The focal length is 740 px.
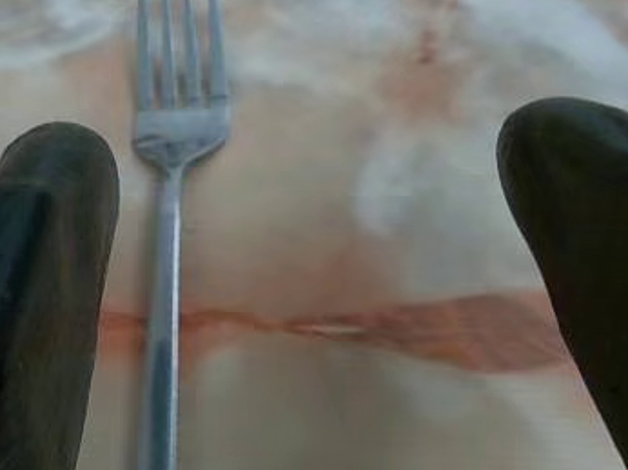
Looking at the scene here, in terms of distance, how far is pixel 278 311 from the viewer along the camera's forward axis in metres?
0.140

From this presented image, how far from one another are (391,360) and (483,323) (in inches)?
0.72

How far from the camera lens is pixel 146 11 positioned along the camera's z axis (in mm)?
198

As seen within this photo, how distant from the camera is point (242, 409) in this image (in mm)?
128

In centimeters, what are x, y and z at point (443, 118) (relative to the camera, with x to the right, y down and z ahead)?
(2.9, -2.6, 16.9)

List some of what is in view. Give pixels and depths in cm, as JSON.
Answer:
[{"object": "fork", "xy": [167, 276], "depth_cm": 14.4}]

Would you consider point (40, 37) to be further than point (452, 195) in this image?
Yes

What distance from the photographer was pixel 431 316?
13.8 cm

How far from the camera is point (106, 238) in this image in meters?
0.095

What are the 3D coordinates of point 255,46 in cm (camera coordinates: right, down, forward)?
(-1.5, -4.9, 18.7)

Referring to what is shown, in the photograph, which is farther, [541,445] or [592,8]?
[592,8]

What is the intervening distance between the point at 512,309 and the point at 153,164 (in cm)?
8.1

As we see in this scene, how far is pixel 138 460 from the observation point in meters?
0.122

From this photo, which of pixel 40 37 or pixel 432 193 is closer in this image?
pixel 432 193

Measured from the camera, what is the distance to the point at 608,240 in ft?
0.268

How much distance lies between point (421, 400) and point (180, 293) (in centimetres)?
4.9

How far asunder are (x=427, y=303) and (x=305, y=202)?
3.3 cm

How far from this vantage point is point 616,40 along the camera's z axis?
0.599ft
